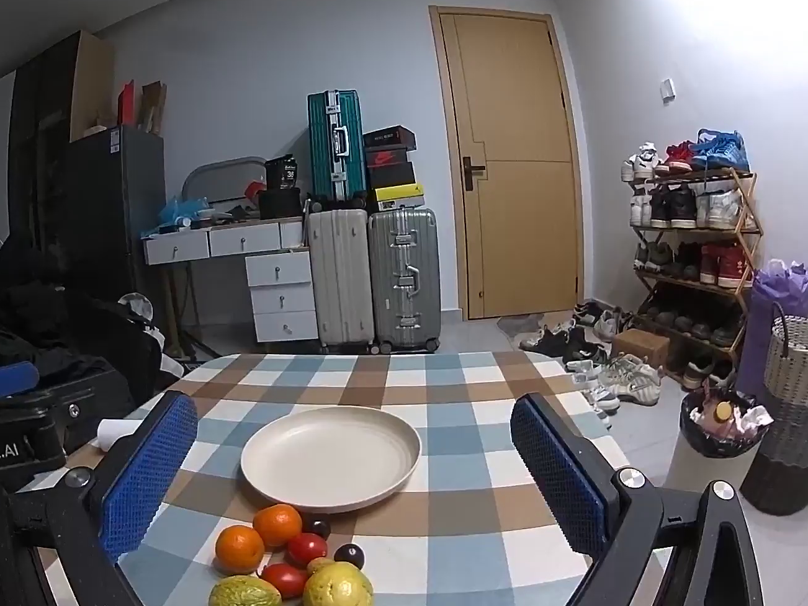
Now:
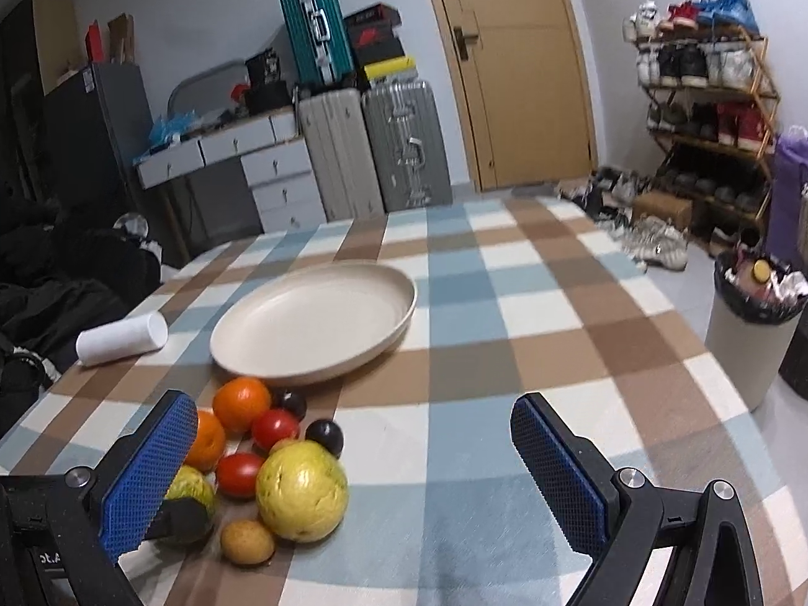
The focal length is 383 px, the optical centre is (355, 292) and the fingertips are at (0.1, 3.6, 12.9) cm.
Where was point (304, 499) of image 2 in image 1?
[348, 603]
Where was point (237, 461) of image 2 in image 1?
[279, 570]
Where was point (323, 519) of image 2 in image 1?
out of view
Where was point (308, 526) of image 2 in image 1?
out of view
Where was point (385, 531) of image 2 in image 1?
out of view
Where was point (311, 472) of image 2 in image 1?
[353, 585]
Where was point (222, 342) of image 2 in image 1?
[251, 465]
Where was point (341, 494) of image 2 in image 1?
[370, 599]
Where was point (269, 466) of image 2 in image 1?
[320, 578]
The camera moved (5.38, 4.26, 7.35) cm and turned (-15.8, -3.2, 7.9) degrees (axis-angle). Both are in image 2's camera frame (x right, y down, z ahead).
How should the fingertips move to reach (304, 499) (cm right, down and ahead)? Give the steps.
Same point in image 1: (348, 603)
Lens distortion: too large to triangulate
Depth by eye ≈ 15.5 cm
Right of the camera ≈ -2.3 cm
Down from the camera ≈ 9.4 cm
Offset = (right, down, depth) - fingertips = (-2.3, 9.4, 15.5) - (0.1, 3.6, 12.9) = (-2.4, 5.8, 2.6) cm
If I closed now, would that point be between the fingertips? no
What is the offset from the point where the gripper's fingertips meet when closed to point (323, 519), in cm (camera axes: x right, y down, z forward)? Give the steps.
Same point in image 1: out of view, so can't triangulate
Depth by eye ≈ 15.6 cm
Right of the camera ≈ -1.5 cm
Down from the camera ≈ 10.6 cm
Offset = (right, down, depth) - fingertips = (-1.5, 10.6, 15.6) - (0.1, 3.6, 12.9) = (-1.6, 7.0, 2.7) cm
If I closed now, would that point be between the fingertips? no
